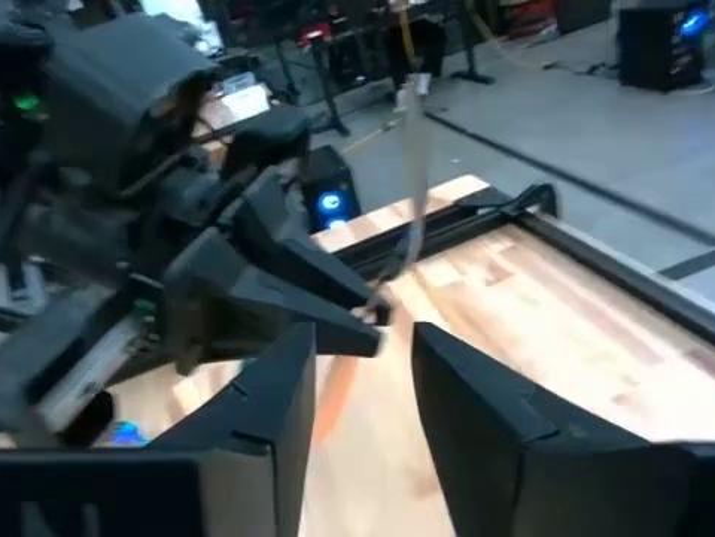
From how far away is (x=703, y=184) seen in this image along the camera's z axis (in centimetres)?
215.4

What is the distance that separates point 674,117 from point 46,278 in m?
3.305

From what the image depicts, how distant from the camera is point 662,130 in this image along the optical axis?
2680 mm

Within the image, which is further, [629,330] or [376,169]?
[376,169]

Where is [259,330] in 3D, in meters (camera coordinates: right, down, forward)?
(-0.037, 0.023, 0.182)

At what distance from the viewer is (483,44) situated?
16.764 ft

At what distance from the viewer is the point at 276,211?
0.198 meters

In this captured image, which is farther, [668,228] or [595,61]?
[595,61]

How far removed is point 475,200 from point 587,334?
11.12 inches

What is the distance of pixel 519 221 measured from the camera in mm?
633

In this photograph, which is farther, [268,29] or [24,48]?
[268,29]

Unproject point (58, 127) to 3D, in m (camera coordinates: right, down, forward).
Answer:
(-0.100, -0.047, 0.155)

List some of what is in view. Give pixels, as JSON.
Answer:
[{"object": "fork", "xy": [416, 164]}]

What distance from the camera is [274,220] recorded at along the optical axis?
19.6 cm

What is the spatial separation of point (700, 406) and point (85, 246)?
0.413m

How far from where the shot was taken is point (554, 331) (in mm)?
466

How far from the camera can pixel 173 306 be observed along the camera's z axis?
6.16 inches

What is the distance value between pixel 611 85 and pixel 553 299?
3.593 m
